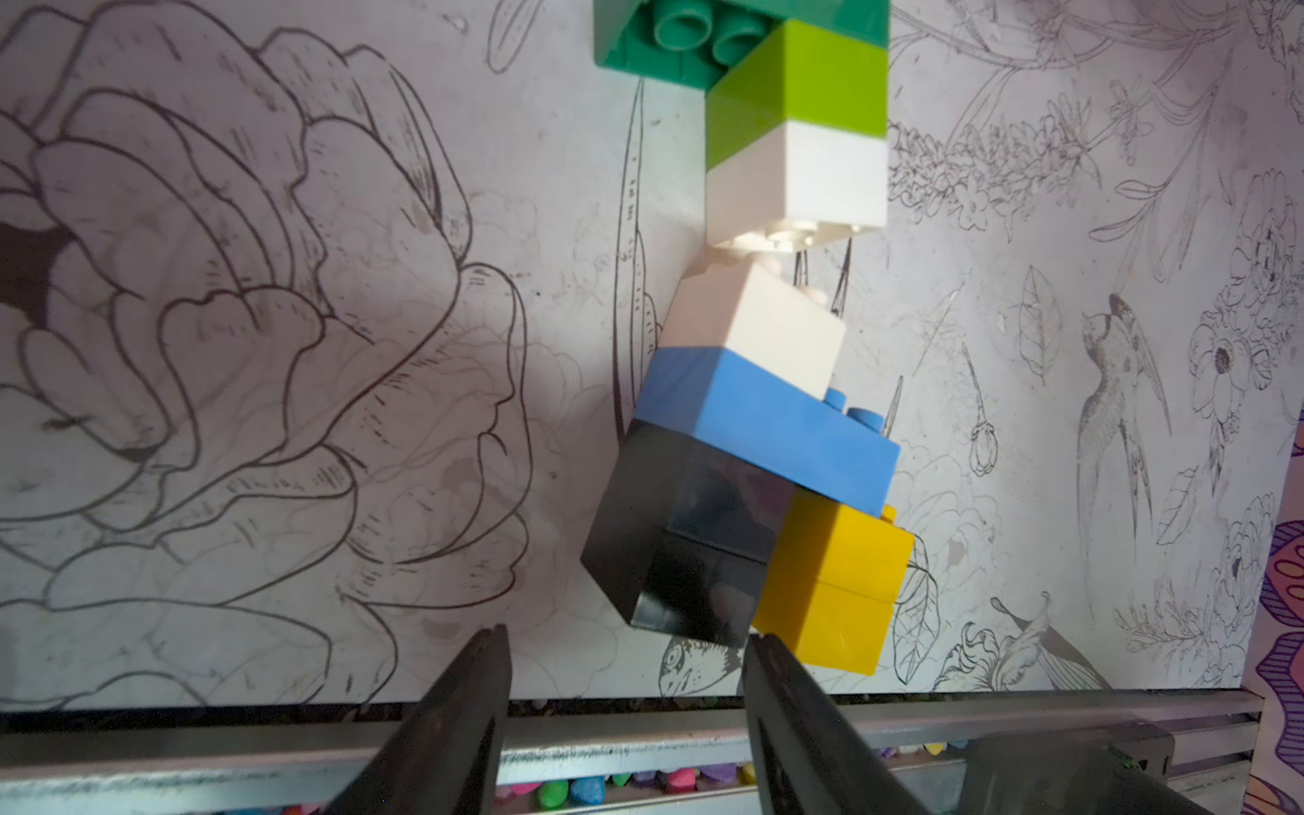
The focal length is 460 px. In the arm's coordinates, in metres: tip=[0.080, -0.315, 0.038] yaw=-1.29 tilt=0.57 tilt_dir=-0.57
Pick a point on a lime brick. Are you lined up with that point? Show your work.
Lime brick: pixel (812, 77)
Spot straight below the gripper: (581, 589)
Error right in the picture ~ 0.043 m
Error up in the picture ~ 0.114 m
Picture right, in the arm's axes = (cos(yaw), sin(yaw)) = (cos(-1.29), sin(-1.29)) = (0.277, -0.961)
Picture up, in the arm's axes = (-sin(yaw), cos(yaw)) = (0.961, 0.277)
Move = error right * picture right + error up * picture up = 0.043 * (0.277, -0.961) + 0.114 * (0.961, 0.277) = (0.121, -0.010) m
Target = tip + move = (0.080, -0.315) + (0.121, -0.010) = (0.201, -0.325) m
Distance to move = sqrt(0.121**2 + (-0.010)**2) = 0.121 m
Lined up (within 0.02 m)? 0.121 >= 0.02, so no
